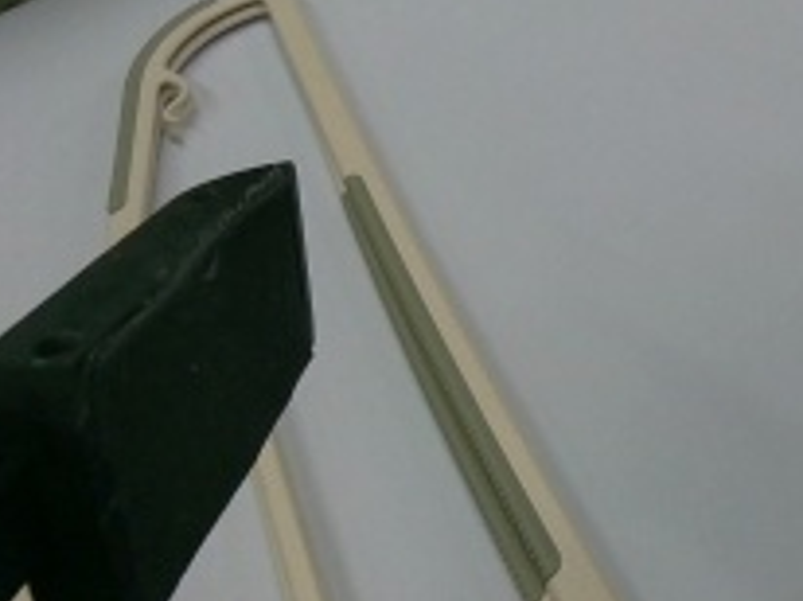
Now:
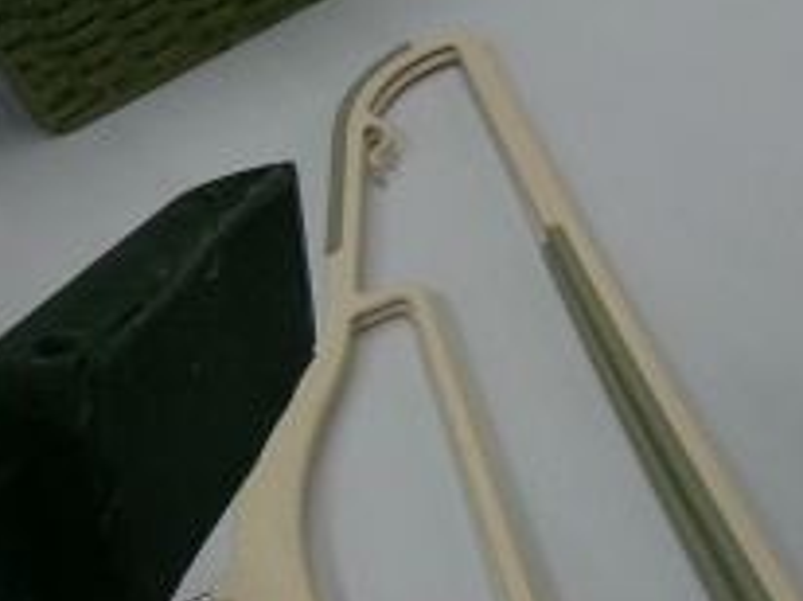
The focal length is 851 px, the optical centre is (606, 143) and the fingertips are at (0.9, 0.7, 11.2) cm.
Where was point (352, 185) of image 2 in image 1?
[143, 141]
